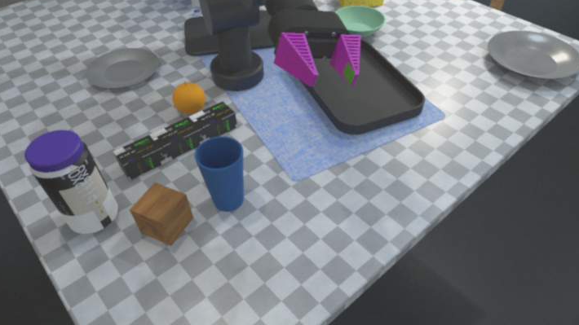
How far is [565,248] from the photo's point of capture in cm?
144.5

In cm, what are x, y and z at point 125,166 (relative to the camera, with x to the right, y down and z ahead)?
(-26.0, 0.7, 67.0)

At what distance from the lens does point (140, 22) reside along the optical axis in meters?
1.063

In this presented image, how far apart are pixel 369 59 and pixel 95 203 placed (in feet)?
2.040

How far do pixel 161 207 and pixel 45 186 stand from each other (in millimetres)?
145

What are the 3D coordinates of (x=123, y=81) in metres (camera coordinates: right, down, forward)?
(-0.344, -0.167, 0.879)

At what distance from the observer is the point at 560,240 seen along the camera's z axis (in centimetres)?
146.6

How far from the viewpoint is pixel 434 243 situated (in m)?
1.470

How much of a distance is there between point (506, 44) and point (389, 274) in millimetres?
798

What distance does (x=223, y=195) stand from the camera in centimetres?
60.6

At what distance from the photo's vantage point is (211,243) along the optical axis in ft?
1.976

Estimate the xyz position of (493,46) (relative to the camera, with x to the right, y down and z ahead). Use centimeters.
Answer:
(44.9, -25.6, 92.1)

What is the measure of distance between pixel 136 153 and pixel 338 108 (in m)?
0.372

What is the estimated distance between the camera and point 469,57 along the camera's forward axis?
0.923m

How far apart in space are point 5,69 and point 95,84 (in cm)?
24.2

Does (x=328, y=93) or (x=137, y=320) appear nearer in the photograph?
(x=137, y=320)

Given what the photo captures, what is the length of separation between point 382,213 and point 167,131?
1.252ft

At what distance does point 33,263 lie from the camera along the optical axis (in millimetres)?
1455

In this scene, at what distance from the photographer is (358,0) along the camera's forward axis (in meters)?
1.077
